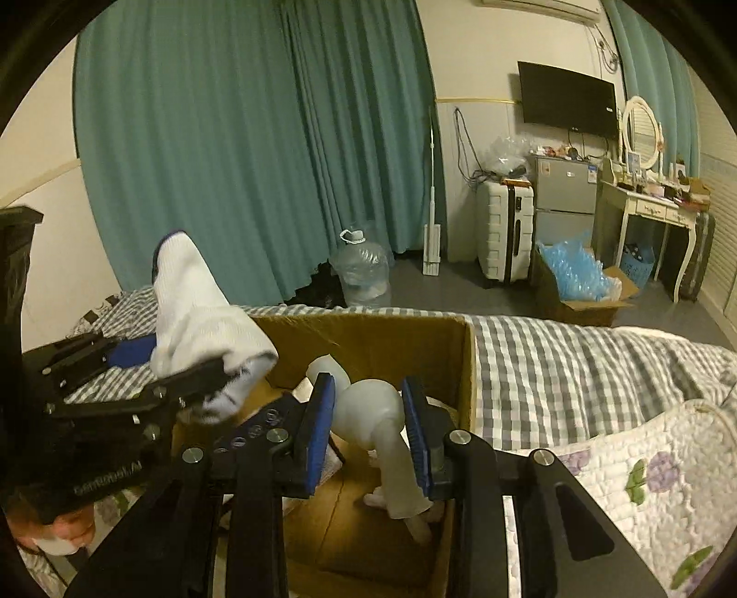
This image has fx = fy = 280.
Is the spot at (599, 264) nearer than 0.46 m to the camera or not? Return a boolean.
false
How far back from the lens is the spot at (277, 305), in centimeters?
roughly 159.0 cm
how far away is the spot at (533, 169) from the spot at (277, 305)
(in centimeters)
roughly 163.4 cm
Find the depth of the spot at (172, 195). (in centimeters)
roughly 85.5 cm
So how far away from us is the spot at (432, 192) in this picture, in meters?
roughly 1.751 m
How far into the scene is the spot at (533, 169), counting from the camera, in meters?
roughly 1.196 m
